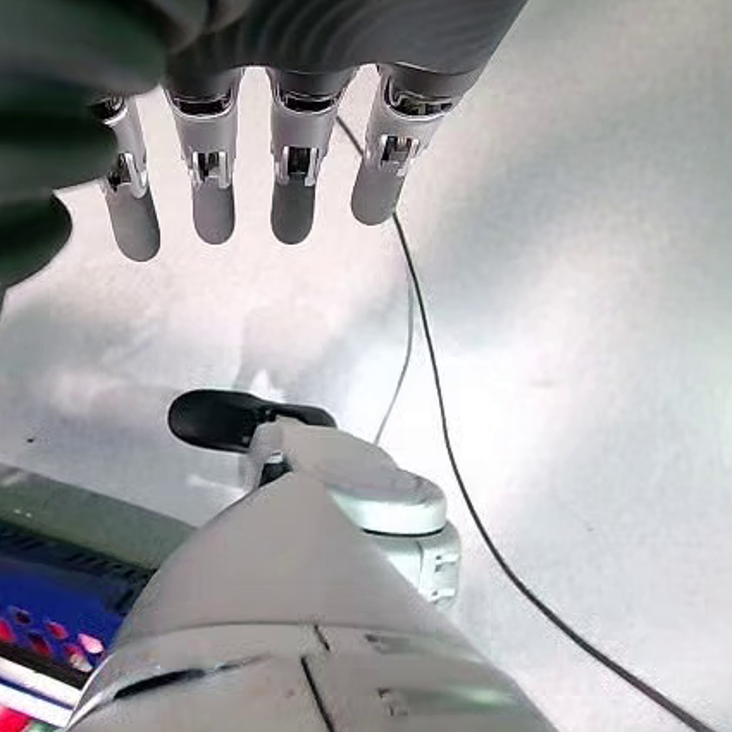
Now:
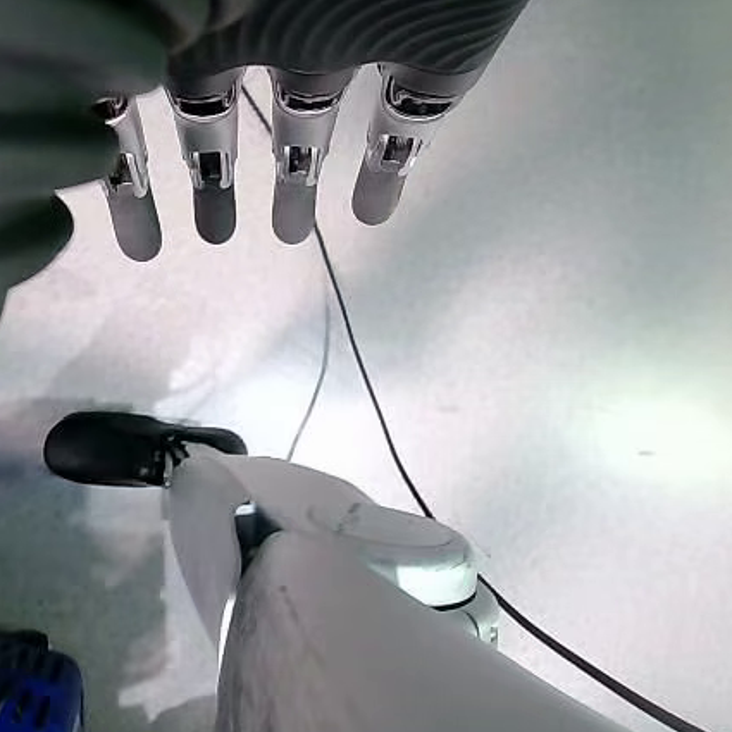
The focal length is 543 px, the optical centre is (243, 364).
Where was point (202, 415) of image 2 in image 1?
[296, 394]
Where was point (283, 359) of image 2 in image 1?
[371, 341]
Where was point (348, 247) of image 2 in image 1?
[432, 231]
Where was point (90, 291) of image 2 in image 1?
[198, 290]
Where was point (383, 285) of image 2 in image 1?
[469, 265]
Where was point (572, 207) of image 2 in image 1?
[683, 169]
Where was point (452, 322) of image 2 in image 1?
[544, 298]
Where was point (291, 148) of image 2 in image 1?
on the gripper
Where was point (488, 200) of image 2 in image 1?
[583, 171]
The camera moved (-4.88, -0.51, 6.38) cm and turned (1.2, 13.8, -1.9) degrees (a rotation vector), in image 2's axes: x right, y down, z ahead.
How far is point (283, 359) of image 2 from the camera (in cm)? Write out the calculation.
Same point in image 1: (371, 341)
Lens distortion: small
With the camera's turn undone = (371, 341) rotated by (-1.2, -13.8, 1.9) degrees = (238, 355)
Shift in x = 238 - 283 = -45 px
Pixels from centre = 238 - 243 = -5 px
Depth = (focal length · move right - pixels from centre · move ahead) / shift = (543 · (-4.88) - (-5) · 6.38) / (-45) = (-2649.84 - (-31.9)) / (-45) = -2617.94 / (-45) = 58.2 cm
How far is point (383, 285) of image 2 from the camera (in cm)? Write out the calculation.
Same point in image 1: (469, 265)
Lens distortion: small
With the camera's turn undone = (469, 265) rotated by (-1.2, -13.8, 1.9) degrees = (329, 288)
Shift in x = 329 - 383 = -54 px
Pixels from centre = 329 - 243 = 86 px
Depth = (focal length · move right - pixels from centre · move ahead) / shift = (543 · (-4.88) - 86 · 6.38) / (-54) = (-2649.84 - 548.68) / (-54) = -3198.52 / (-54) = 59.2 cm
